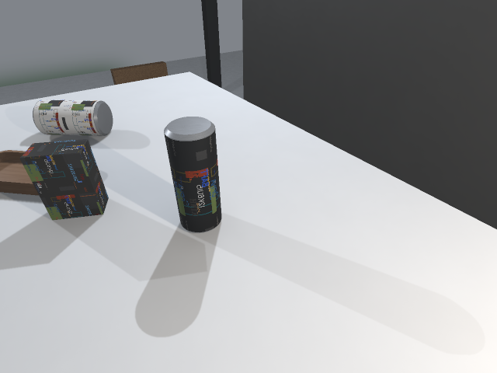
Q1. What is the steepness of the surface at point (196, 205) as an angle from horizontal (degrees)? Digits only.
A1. 90

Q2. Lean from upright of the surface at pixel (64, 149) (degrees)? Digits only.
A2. 90

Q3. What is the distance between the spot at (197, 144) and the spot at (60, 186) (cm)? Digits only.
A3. 19.5

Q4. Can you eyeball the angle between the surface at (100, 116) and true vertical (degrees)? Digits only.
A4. 1

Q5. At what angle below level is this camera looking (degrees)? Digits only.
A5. 36

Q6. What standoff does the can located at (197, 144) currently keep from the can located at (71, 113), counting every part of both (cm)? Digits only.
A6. 28.4

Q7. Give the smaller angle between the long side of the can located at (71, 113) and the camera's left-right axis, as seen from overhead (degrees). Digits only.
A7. 3

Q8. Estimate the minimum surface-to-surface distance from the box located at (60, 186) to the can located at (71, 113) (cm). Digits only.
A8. 18.4

